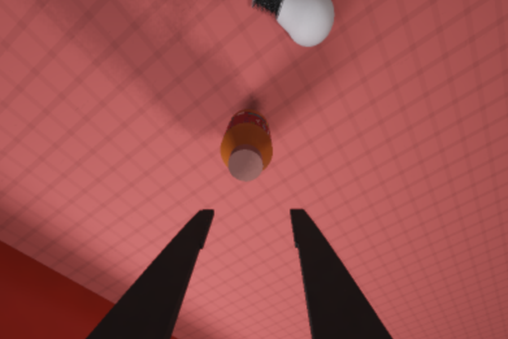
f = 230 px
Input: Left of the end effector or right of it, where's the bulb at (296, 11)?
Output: right
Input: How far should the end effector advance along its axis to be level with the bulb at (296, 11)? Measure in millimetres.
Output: 134
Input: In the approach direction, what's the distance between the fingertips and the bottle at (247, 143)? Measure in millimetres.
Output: 79
